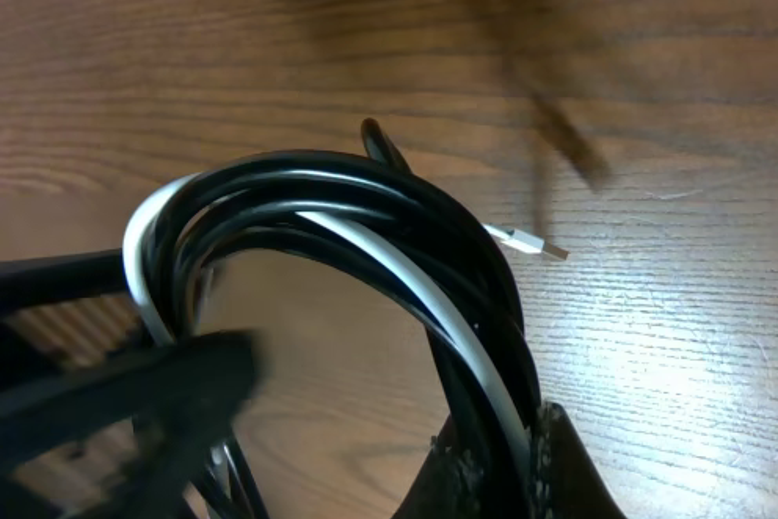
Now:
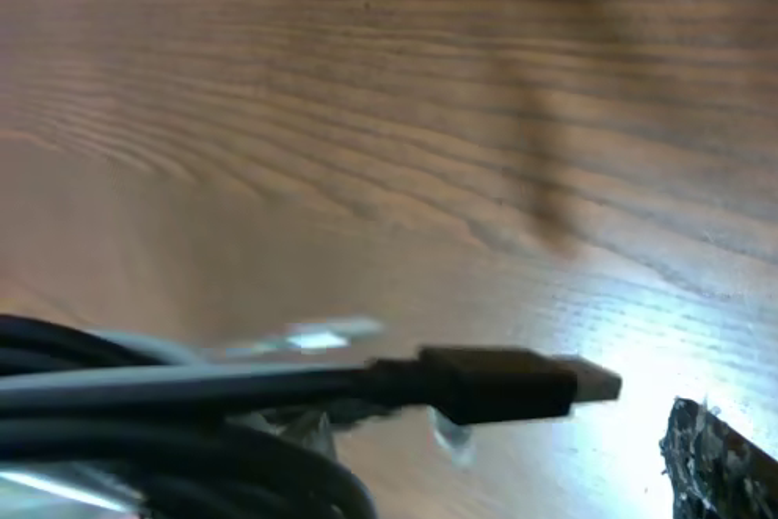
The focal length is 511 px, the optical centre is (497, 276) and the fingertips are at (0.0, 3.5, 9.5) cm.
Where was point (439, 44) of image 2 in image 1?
[278, 15]
